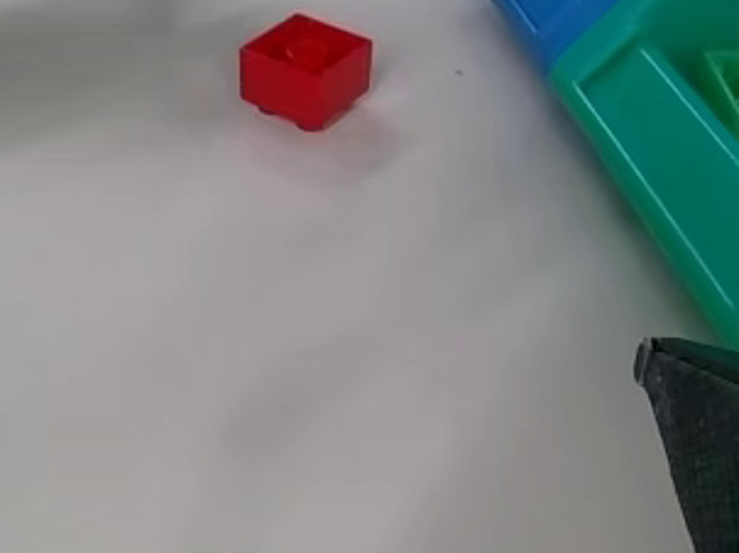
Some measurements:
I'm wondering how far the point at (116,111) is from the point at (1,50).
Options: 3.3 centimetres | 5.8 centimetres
5.8 centimetres

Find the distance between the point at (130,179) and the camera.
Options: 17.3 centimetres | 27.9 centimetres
27.9 centimetres

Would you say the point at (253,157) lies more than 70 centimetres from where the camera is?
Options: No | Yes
No

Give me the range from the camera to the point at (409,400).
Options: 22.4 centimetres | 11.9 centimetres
22.4 centimetres

